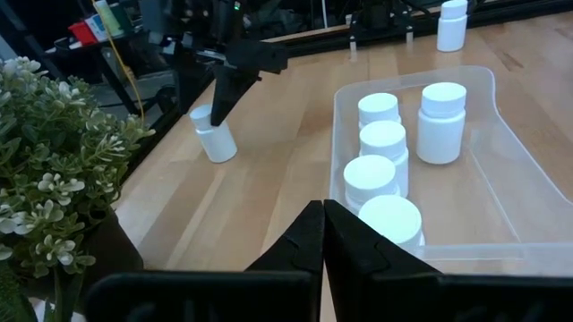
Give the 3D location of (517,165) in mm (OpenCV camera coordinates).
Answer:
(216, 1, 271)

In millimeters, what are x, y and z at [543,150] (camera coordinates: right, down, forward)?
(246, -13, 277)

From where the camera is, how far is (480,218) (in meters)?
0.238

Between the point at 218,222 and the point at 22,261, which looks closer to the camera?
the point at 22,261

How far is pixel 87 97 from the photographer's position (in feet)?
0.631

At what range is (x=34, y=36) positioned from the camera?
361.1cm

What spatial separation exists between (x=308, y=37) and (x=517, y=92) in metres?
0.452

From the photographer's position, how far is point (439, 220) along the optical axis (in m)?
0.247

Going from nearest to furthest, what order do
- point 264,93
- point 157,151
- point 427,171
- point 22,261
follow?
point 22,261, point 427,171, point 157,151, point 264,93

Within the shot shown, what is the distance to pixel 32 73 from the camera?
0.622 feet

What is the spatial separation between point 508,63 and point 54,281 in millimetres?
560

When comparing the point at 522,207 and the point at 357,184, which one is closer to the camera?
the point at 357,184

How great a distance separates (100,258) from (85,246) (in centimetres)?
2.2

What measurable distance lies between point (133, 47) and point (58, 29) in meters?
1.036

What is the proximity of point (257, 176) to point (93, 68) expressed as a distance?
11.196 ft

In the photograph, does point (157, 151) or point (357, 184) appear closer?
point (357, 184)

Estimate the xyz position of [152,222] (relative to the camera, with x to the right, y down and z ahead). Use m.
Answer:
(-0.156, 0.067, 0.331)

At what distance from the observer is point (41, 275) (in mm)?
164

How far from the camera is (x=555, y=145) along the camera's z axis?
0.279 meters

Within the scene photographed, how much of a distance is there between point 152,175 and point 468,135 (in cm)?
40.4

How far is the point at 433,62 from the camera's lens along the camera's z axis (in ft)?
1.541

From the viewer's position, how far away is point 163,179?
394 mm

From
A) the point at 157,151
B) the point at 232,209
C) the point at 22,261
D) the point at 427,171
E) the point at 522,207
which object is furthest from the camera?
the point at 157,151
